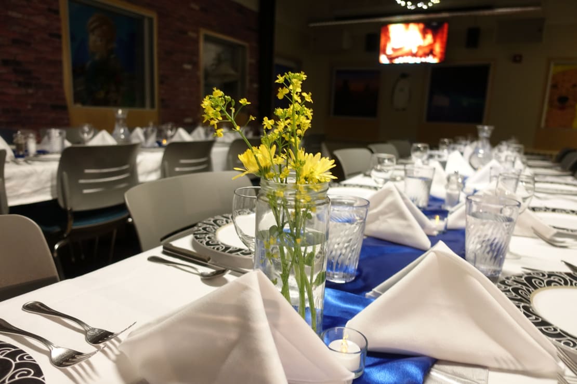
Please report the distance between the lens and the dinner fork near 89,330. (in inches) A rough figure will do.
22 inches.

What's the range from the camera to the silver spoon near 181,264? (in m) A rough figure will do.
0.77 meters.

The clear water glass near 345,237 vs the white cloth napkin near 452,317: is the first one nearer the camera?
No.

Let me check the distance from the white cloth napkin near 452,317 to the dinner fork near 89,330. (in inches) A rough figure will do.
17 inches.

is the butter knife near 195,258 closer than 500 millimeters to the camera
No.

